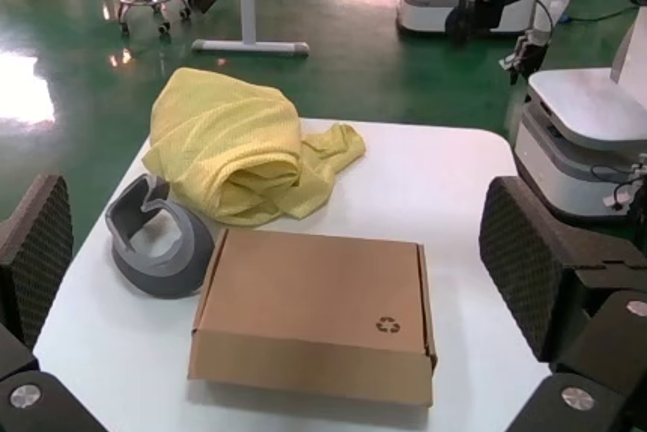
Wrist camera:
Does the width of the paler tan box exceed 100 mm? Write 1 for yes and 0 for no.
1

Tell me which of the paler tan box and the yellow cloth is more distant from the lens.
The yellow cloth.

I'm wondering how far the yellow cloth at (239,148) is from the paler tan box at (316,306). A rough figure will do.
321 mm.

